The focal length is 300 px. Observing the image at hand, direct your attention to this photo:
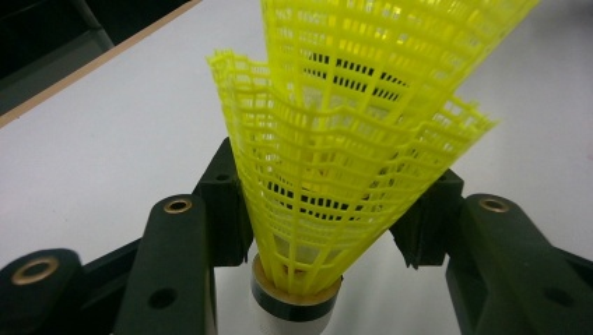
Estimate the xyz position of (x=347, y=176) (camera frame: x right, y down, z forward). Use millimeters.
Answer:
(10, 2, 63)

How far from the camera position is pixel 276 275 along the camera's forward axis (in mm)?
84

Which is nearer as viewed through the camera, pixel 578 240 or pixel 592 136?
pixel 578 240

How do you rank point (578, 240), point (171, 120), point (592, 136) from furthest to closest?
point (171, 120) → point (592, 136) → point (578, 240)

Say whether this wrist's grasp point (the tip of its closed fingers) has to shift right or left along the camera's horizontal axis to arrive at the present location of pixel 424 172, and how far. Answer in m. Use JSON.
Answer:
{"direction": "right", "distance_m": 0.023}

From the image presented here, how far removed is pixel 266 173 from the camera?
0.07 meters

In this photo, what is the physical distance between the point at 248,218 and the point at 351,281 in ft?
0.24

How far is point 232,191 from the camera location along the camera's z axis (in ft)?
0.27

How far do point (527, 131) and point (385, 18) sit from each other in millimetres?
180

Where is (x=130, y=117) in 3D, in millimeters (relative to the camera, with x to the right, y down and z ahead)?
(-155, -47, 282)

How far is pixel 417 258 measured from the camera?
0.285ft

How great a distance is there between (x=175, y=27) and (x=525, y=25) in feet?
1.41

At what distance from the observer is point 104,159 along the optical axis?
0.794 ft

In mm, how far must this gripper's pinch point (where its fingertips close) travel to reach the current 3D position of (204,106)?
191

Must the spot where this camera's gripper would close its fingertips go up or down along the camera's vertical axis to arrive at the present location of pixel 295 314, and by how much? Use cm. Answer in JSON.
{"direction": "down", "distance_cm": 4.6}

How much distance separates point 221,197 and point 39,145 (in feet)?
0.96

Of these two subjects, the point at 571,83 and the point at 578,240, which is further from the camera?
the point at 571,83

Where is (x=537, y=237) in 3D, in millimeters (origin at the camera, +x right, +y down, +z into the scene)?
(52, 15, 64)

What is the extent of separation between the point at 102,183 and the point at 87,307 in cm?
19.0

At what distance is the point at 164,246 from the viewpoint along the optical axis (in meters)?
0.06

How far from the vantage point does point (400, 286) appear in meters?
0.13

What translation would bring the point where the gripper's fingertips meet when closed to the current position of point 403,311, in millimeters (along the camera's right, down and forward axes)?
(40, 65, 18)

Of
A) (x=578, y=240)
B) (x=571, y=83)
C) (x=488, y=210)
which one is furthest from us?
(x=571, y=83)

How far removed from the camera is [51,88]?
1.389ft

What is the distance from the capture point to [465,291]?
0.08 m

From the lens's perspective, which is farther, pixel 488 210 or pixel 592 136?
pixel 592 136

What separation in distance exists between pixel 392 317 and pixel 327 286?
56 millimetres
